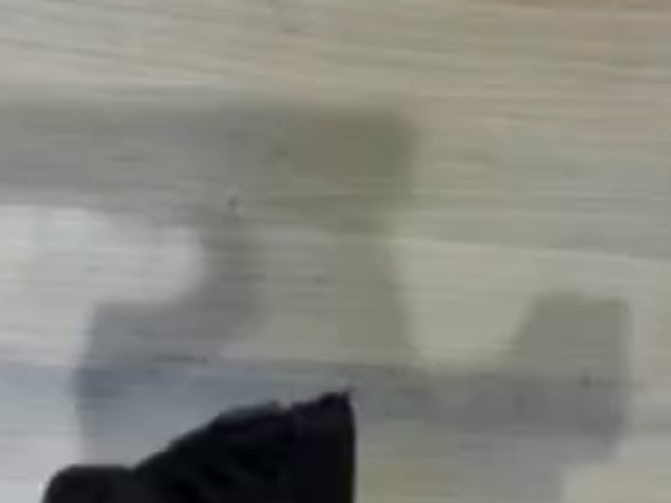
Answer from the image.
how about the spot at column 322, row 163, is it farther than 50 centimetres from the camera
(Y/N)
N
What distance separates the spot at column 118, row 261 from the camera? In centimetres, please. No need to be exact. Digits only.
37
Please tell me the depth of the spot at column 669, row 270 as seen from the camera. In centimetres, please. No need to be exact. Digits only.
40
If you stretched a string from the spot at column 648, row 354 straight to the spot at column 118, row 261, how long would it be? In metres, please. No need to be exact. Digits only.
0.19
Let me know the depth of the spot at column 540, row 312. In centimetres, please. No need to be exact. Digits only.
39
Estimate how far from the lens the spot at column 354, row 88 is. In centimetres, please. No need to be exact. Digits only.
38
